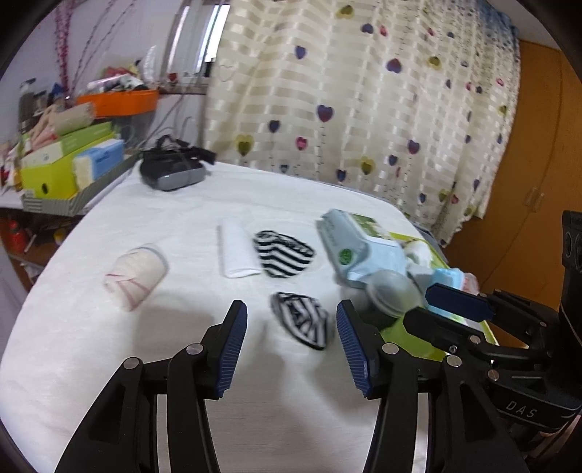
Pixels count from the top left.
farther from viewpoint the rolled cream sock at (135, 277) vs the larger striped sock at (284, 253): larger striped sock
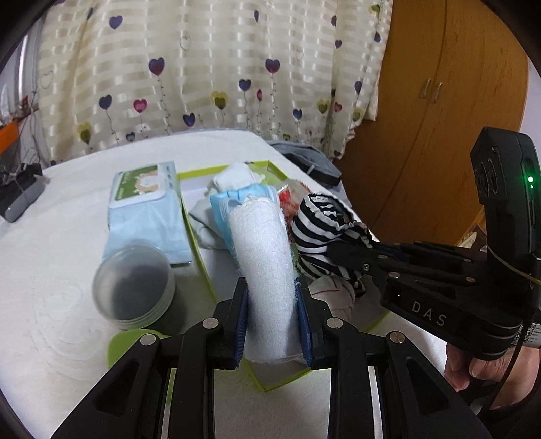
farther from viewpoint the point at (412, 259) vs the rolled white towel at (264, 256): point at (412, 259)
